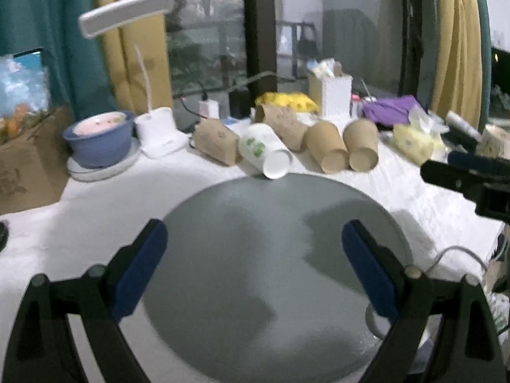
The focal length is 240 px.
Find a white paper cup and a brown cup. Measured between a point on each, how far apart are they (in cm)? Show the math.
White paper cup: pixel (261, 147), depth ≈ 36.0 cm
Brown cup: pixel (323, 138), depth ≈ 38.1 cm
Gap across the image ≈ 10.6 cm
Depth gap = 38.1 − 36.0 = 2.1 cm
Distance = √(gap across the image² + depth gap²) = √(10.6² + 2.1²) = 10.8 cm
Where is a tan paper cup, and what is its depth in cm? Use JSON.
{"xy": [359, 135], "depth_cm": 37.3}
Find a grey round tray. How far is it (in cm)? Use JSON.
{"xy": [255, 294], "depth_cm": 19.6}
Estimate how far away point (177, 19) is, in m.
0.54
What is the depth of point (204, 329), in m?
0.16
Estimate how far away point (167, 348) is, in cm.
14.2
